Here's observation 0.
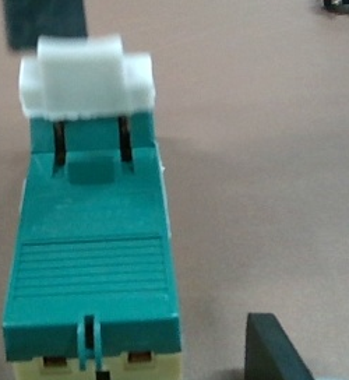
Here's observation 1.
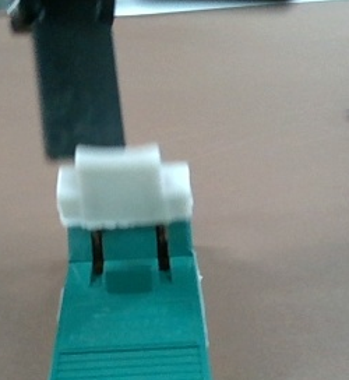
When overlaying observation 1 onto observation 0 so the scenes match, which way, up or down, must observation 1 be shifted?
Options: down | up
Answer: up
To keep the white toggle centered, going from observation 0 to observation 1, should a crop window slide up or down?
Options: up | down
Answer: down
